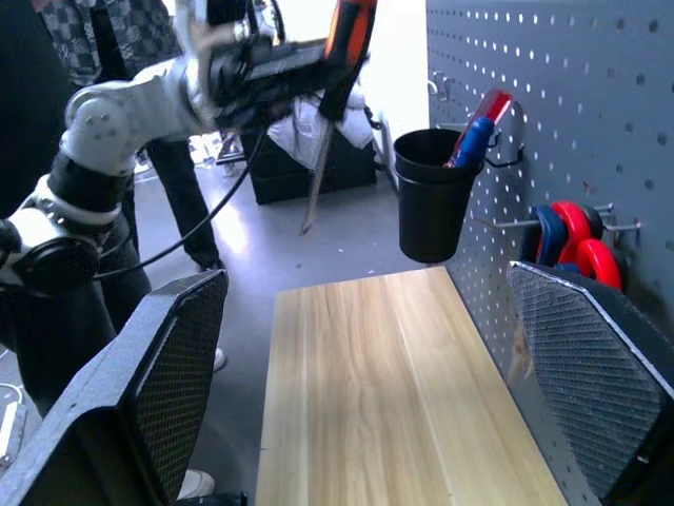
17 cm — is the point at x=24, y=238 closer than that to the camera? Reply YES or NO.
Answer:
NO
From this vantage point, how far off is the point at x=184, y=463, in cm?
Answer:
approx. 7.4 cm
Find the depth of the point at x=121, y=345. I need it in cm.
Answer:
approx. 6.6 cm
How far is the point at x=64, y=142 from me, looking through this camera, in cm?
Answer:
approx. 33.8 cm
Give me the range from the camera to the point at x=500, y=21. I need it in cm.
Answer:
approx. 34.4 cm
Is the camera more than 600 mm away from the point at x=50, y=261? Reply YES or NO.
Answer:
NO
